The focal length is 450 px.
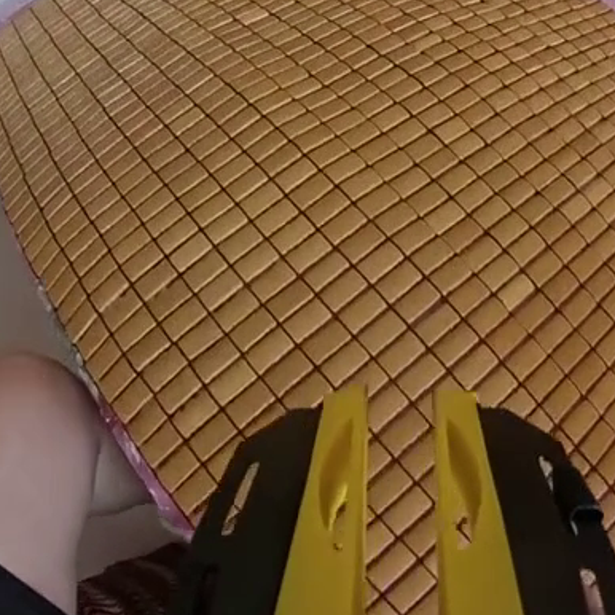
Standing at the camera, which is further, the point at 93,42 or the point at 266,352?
the point at 93,42

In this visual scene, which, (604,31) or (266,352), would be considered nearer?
(266,352)

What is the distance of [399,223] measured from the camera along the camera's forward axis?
38.1cm

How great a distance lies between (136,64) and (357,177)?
0.34 m

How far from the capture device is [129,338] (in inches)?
14.72

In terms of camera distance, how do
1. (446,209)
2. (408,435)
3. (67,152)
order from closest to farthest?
(408,435), (446,209), (67,152)

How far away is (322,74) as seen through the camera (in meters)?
0.46

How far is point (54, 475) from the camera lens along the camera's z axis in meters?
0.33

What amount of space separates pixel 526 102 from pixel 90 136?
1.559ft

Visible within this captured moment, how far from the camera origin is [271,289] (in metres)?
0.37

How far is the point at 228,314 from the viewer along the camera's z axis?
1.209ft

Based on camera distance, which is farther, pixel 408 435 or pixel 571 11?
pixel 571 11

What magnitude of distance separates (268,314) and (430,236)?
0.15 m

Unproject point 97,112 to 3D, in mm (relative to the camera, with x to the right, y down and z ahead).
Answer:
(-250, -231, 487)

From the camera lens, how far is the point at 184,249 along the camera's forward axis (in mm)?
397

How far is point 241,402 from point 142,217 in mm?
204

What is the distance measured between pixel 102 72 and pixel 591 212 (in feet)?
1.93

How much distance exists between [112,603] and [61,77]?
2.229 feet

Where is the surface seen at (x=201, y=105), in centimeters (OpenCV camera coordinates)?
(-11.8, -21.6, 46.3)

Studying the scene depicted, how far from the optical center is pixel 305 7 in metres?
0.52

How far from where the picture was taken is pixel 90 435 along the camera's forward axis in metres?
0.38

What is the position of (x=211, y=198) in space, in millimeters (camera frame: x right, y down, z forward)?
(-91, -102, 416)

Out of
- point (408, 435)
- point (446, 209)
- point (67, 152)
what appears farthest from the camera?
point (67, 152)
